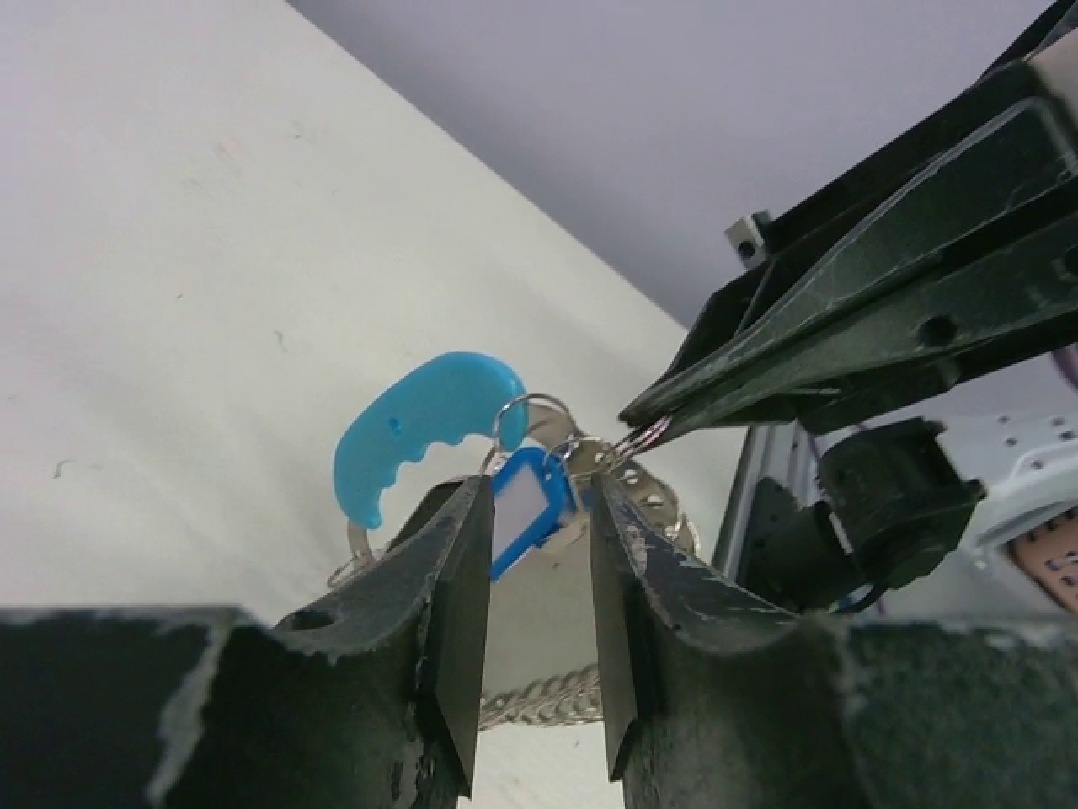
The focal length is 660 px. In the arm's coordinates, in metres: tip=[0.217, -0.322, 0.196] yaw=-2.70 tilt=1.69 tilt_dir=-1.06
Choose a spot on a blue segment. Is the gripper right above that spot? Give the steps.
Blue segment: pixel (450, 400)
Going straight down, the gripper lands at: (316, 752)
Offset right in the image ≈ -0.015 m (as if seen from straight overhead; perspective puts the point's pixel right of the landing spot)
Offset up in the image ≈ 0.049 m
Image right, in the arm's axes = (cos(yaw), sin(yaw)) = (cos(-2.70), sin(-2.70)) = (-0.904, -0.427)
Image up, in the arm's axes = (-sin(yaw), cos(yaw)) = (0.427, -0.904)
Move = offset right × image right + offset up × image up = -0.015 × (-0.904, -0.427) + 0.049 × (0.427, -0.904) = (0.034, -0.038) m
Target = tip + move = (0.217, -0.322) + (0.034, -0.038) = (0.251, -0.360) m
Distance to move = √(0.034² + (-0.038)²) = 0.051 m
Lined up (within 0.02 m)? 0.051 ≥ 0.02, so no
